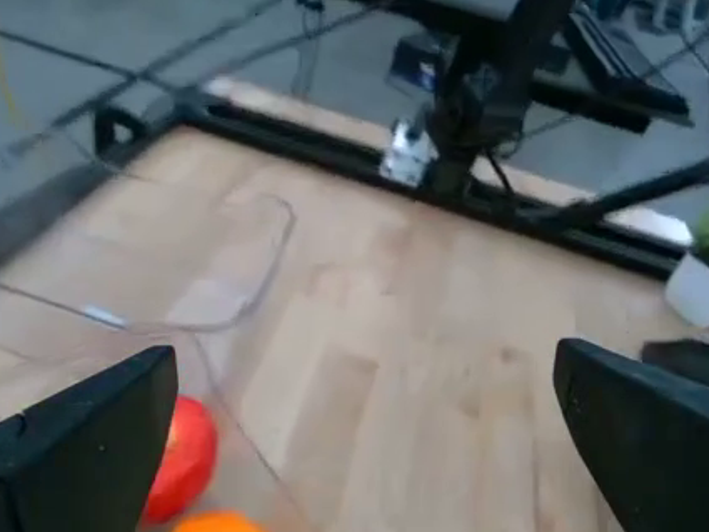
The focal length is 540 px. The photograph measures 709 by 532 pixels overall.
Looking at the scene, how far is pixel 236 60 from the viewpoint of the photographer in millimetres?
3016

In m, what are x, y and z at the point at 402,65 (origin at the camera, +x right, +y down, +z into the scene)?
(0.284, -1.202, 3.266)

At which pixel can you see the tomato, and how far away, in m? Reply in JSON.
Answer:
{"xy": [181, 451], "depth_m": 0.289}

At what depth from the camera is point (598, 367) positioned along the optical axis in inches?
3.73

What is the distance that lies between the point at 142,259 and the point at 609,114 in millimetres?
874

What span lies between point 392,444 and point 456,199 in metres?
0.363

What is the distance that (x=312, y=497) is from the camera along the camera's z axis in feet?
1.216

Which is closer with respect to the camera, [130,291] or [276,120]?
[130,291]

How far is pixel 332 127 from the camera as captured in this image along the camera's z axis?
30.93 inches

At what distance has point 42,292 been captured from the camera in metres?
0.446

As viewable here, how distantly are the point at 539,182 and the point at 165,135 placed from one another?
532 millimetres

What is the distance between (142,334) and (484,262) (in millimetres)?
382

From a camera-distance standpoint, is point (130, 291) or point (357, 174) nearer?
point (130, 291)

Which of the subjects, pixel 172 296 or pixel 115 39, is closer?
pixel 172 296

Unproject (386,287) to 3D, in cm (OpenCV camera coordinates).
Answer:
(3.1, 2.2, 55.8)

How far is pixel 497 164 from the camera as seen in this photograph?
0.675 meters

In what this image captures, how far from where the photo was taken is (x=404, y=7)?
101.2 centimetres

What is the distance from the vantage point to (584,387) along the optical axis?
9.9 centimetres
